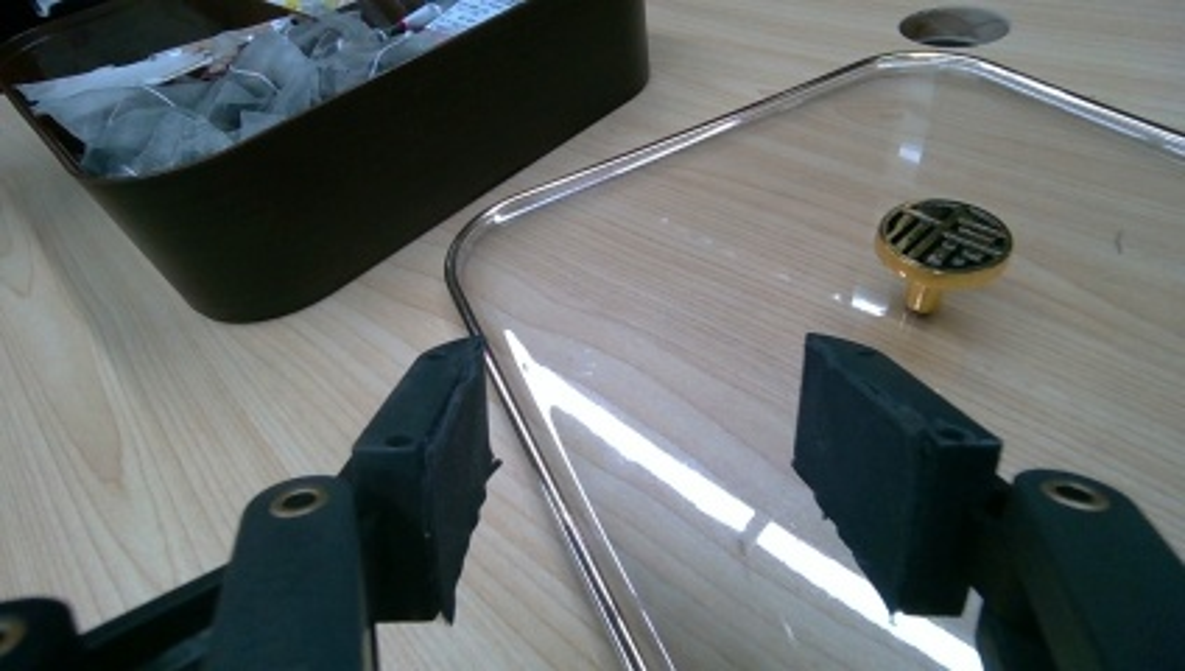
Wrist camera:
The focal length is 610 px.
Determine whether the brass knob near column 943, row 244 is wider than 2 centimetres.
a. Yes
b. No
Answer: a
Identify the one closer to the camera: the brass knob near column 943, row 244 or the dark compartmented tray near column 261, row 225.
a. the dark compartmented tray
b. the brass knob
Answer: b
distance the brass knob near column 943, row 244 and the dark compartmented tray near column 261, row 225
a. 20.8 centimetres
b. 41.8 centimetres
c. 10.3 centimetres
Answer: a
